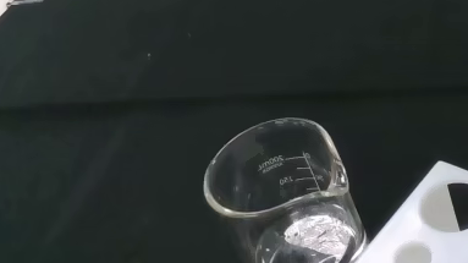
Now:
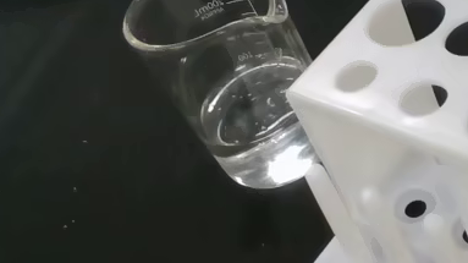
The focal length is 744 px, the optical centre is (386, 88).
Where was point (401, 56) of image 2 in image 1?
[451, 242]
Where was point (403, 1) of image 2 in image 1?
[449, 185]
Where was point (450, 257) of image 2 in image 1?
out of view
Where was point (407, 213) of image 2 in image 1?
out of view
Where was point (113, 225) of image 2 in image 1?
out of view
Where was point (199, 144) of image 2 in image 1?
out of view
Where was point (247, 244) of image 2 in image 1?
out of view
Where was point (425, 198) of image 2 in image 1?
out of view
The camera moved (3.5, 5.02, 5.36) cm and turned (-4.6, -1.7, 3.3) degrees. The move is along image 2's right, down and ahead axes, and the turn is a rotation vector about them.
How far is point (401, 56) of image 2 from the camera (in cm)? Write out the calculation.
In image 1: (451, 242)
Lens distortion: small
Without the rotation = (451, 242) rotated by (4.6, 1.7, -3.3) degrees = (479, 176)
Shift in y = 176 - 56 = 120 px
Pixels from centre = 176 - 88 = 88 px
Depth = (focal length × move down - pixels from centre × move ahead) / shift = (744 × 5.02 - 88 × 5.36) / 120 = (3734.88 - 471.68) / 120 = 3263.2 / 120 = 27.2 cm
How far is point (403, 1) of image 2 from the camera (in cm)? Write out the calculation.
In image 1: (449, 185)
Lens distortion: small
Without the rotation = (449, 185) rotated by (4.6, 1.7, -3.3) degrees = (475, 121)
Shift in y = 121 - 1 = 120 px
Pixels from centre = 121 - 88 = 33 px
Depth = (focal length × move down - pixels from centre × move ahead) / shift = (744 × 5.02 - 33 × 5.36) / 120 = (3734.88 - 176.88) / 120 = 3558 / 120 = 29.6 cm
